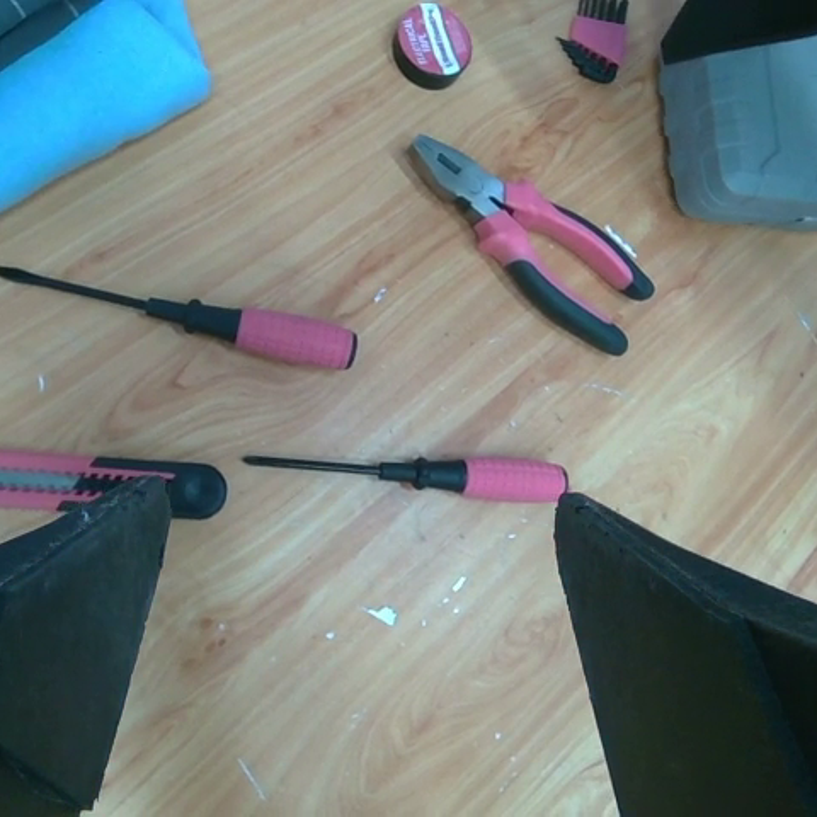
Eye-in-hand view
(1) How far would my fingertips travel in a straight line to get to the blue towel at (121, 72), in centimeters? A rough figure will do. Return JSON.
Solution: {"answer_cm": 24}
